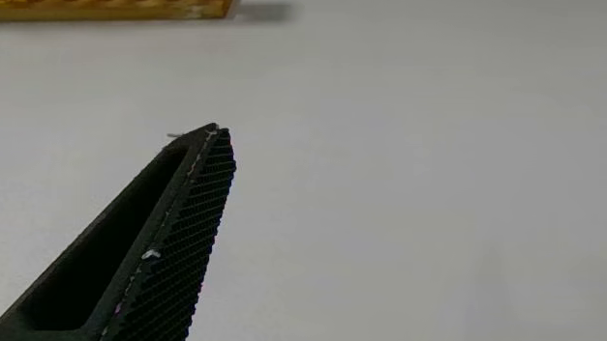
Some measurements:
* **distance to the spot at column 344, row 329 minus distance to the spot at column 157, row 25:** -27.6cm
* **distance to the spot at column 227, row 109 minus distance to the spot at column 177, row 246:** 37.1cm
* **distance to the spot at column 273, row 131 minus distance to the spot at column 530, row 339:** 14.6cm
